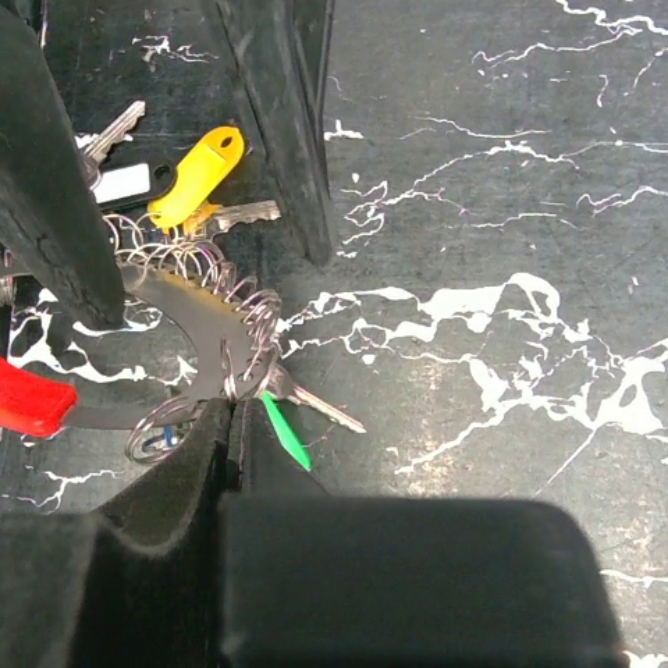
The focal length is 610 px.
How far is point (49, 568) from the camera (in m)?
0.03
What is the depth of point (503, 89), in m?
0.24
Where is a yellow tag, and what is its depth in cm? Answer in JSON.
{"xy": [205, 167], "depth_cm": 23.7}
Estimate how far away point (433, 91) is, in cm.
24.0
